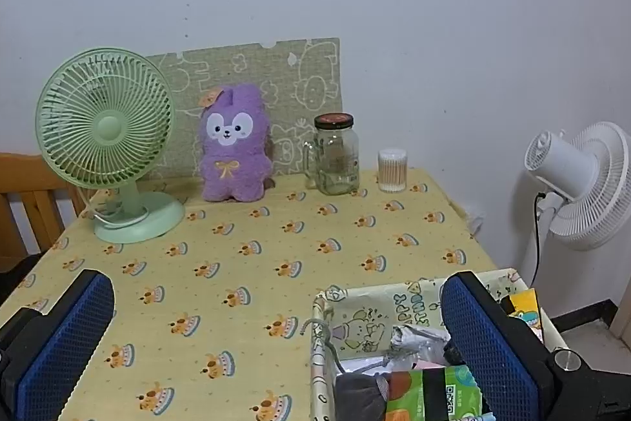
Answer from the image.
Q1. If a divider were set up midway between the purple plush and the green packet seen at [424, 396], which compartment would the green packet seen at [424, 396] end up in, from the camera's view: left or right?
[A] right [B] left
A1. [A]

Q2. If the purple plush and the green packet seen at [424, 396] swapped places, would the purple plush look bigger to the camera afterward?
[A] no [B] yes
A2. [B]

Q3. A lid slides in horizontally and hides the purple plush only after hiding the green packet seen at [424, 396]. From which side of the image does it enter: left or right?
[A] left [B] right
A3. [B]

